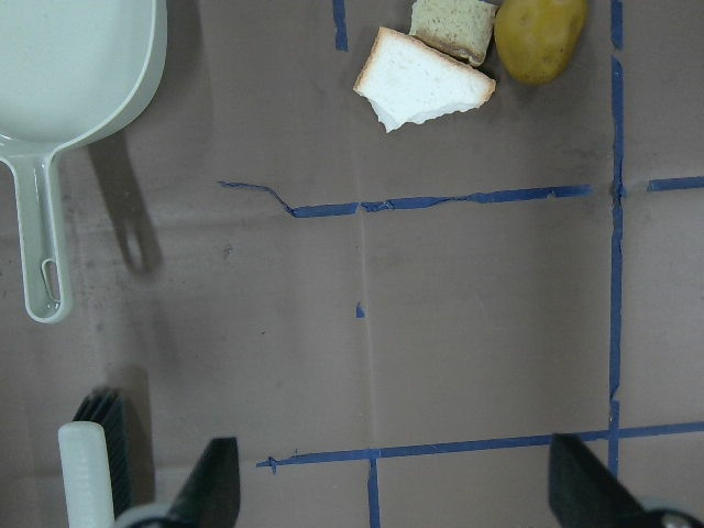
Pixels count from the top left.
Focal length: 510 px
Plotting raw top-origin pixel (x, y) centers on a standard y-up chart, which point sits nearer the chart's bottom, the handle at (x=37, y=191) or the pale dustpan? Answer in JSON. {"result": "the pale dustpan"}
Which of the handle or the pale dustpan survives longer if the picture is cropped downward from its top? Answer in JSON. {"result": "the handle"}
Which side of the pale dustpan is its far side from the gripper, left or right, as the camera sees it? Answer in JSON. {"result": "left"}
